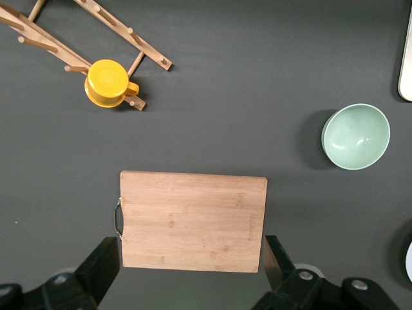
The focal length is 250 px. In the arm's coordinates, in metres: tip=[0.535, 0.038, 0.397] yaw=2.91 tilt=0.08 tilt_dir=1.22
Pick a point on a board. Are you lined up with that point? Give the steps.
Board: pixel (192, 220)
Spot straight below the gripper: (205, 154)
Offset right in the image ≈ -0.034 m
Offset up in the image ≈ -0.154 m
Image right, in the arm's axes = (cos(yaw), sin(yaw)) = (cos(2.91), sin(2.91)) = (-0.973, 0.230)
Image up, in the arm's axes = (-sin(yaw), cos(yaw)) = (-0.230, -0.973)
Move = offset right * image right + offset up * image up = -0.034 * (-0.973, 0.230) + (-0.154) * (-0.230, -0.973) = (0.069, 0.142) m
Goal = tip + move = (0.535, 0.038) + (0.069, 0.142) = (0.604, 0.180) m
Distance to move = sqrt(0.069^2 + 0.142^2) = 0.158 m
Lined up (within 0.02 m)? 0.158 >= 0.02, so no
